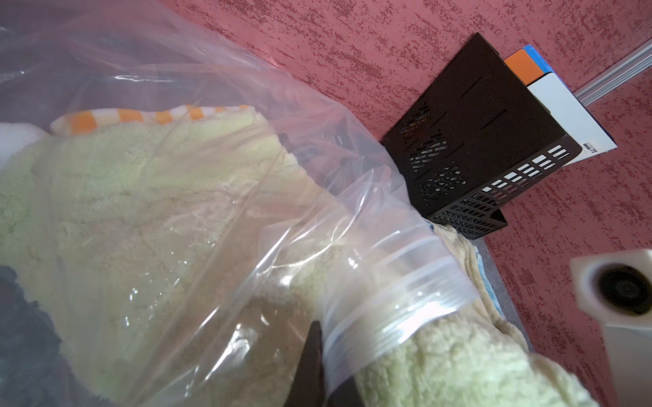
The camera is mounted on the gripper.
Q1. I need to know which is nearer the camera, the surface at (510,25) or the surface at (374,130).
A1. surface at (510,25)

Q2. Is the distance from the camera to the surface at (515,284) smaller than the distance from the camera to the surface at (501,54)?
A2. No

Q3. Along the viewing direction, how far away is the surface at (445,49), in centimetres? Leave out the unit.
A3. 46.1

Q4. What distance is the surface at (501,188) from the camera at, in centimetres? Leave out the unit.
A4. 41.5

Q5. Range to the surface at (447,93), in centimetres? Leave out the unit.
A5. 47.4

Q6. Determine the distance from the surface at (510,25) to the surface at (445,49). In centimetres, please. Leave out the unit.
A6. 11.7

